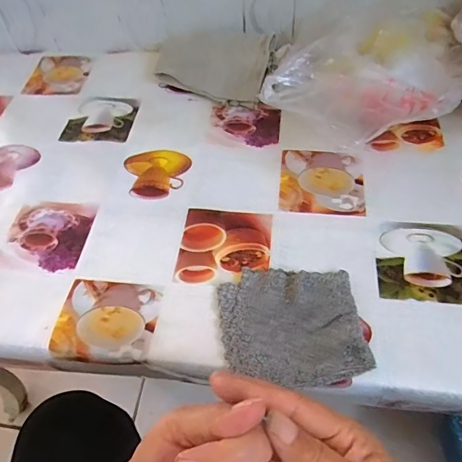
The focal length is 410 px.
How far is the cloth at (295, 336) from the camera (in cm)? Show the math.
Edges: (219, 329), (364, 329)
Physical span ≈ 13.4 cm
Span in pixels = 364 - 219 = 145 px
Distance from the camera = focal length * physical span / span in pixels = 410 * 13.4 / 145 = 37.9 cm
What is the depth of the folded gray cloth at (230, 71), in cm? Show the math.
Edges: (156, 62), (276, 68)
Physical span ≈ 17.6 cm
Span in pixels = sqrt((276 - 156)^2 + (68 - 62)^2) = 120 px
Distance from the camera = focal length * physical span / span in pixels = 410 * 17.6 / 120 = 60.1 cm
